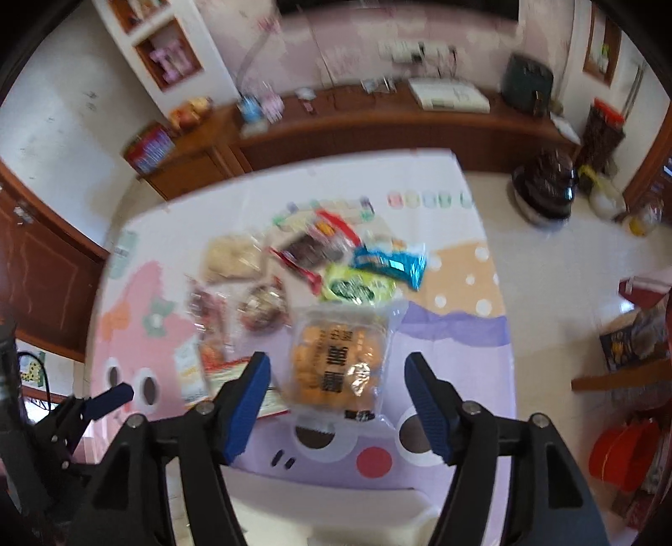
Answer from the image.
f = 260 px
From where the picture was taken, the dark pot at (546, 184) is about 766 millimetres away.
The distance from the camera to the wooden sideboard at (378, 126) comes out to 887 millimetres.
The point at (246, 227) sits 331 millimetres from the camera.
